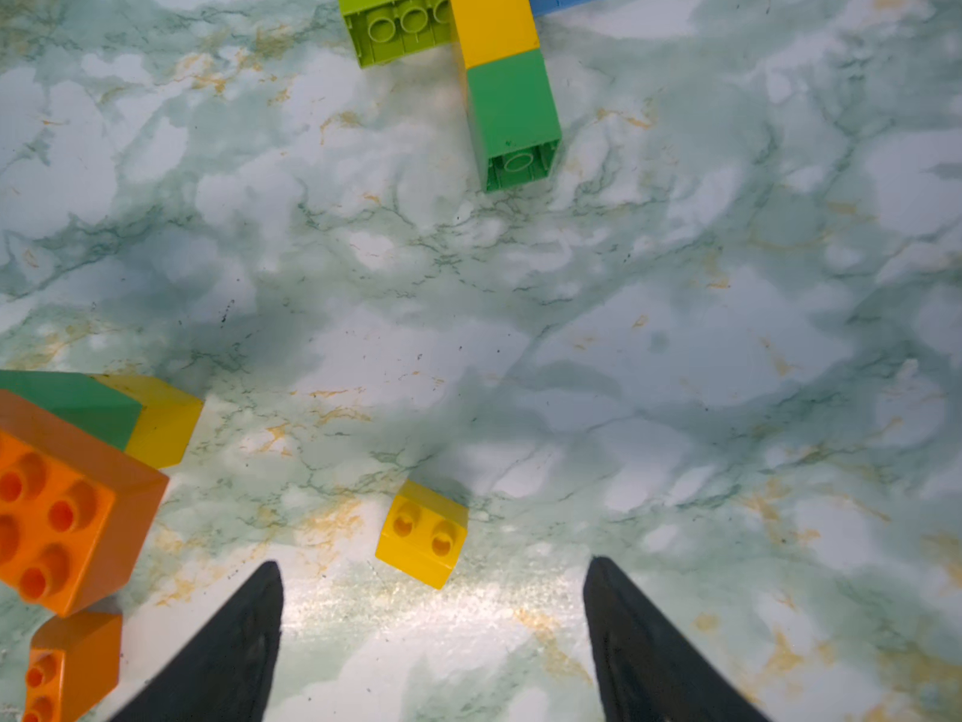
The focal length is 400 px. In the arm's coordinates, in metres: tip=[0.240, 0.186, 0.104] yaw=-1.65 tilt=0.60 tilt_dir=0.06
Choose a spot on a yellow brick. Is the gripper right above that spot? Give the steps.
Yellow brick: pixel (426, 524)
Going straight down, the gripper lands at: (440, 513)
Gap right in the picture ≈ -0.006 m
Gap up in the picture ≈ -0.003 m
Picture right, in the arm's axes = (cos(yaw), sin(yaw)) = (cos(-1.65), sin(-1.65)) = (-0.079, -0.997)
Picture up, in the arm's axes = (-sin(yaw), cos(yaw)) = (0.997, -0.079)
Move = gap right × picture right + gap up × picture up = -0.006 × (-0.079, -0.997) + (-0.003) × (0.997, -0.079) = (-0.003, 0.006) m
Target = tip + move = (0.240, 0.186) + (-0.003, 0.006) = (0.237, 0.192) m
Length of the move = √((-0.003)² + 0.006²) = 0.007 m
Lined up (within 0.02 m)? 0.007 < 0.02, so yes
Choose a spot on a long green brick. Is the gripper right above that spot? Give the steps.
Long green brick: pixel (514, 124)
Going straight down, the gripper lands at: (440, 513)
Gap right in the picture ≈ 0.029 m
Gap up in the picture ≈ 0.147 m
Picture right, in the arm's axes = (cos(yaw), sin(yaw)) = (cos(-1.65), sin(-1.65)) = (-0.079, -0.997)
Picture up, in the arm's axes = (-sin(yaw), cos(yaw)) = (0.997, -0.079)
Move = gap right × picture right + gap up × picture up = 0.029 × (-0.079, -0.997) + 0.147 × (0.997, -0.079) = (0.144, -0.041) m
Target = tip + move = (0.240, 0.186) + (0.144, -0.041) = (0.384, 0.145) m
Length of the move = √(0.144² + (-0.041)²) = 0.150 m
Lined up (within 0.02 m)? 0.150 ≥ 0.02, so no
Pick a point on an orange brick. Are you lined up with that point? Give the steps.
Orange brick: pixel (45, 502)
Going straight down, the gripper lands at: (440, 513)
Gap right in the picture ≈ -0.095 m
Gap up in the picture ≈ 0.016 m
Picture right, in the arm's axes = (cos(yaw), sin(yaw)) = (cos(-1.65), sin(-1.65)) = (-0.079, -0.997)
Picture up, in the arm's axes = (-sin(yaw), cos(yaw)) = (0.997, -0.079)
Move = gap right × picture right + gap up × picture up = -0.095 × (-0.079, -0.997) + 0.016 × (0.997, -0.079) = (0.023, 0.093) m
Target = tip + move = (0.240, 0.186) + (0.023, 0.093) = (0.263, 0.279) m
Length of the move = √(0.023² + 0.093²) = 0.096 m
Lined up (within 0.02 m)? 0.096 ≥ 0.02, so no
